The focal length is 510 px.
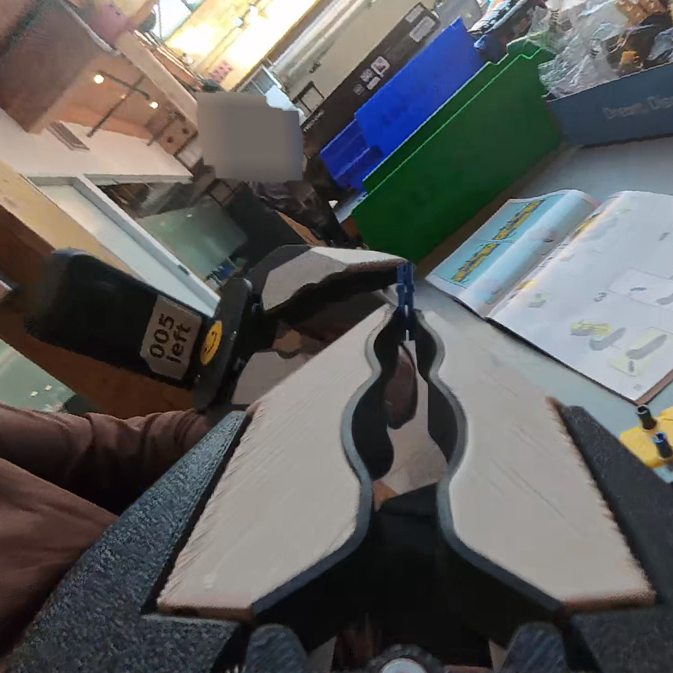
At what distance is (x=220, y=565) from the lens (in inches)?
2.73

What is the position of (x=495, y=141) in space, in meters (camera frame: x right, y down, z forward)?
(0.182, -0.218, 0.561)

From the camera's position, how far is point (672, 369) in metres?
0.204

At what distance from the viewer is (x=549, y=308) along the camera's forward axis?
1.008 ft

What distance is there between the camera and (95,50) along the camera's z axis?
15.456ft

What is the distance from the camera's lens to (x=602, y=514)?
6.9 centimetres

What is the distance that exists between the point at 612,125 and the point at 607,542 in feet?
1.529

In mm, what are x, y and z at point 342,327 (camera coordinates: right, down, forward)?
(5, -4, 259)

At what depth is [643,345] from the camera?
229mm

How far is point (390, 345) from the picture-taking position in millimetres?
126

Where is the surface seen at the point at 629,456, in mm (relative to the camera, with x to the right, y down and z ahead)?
(50, 20, 79)

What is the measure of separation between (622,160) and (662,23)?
0.324 feet

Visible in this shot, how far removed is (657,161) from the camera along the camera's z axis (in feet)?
1.167

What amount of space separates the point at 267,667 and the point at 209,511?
0.026 metres

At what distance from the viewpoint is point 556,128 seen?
552 mm
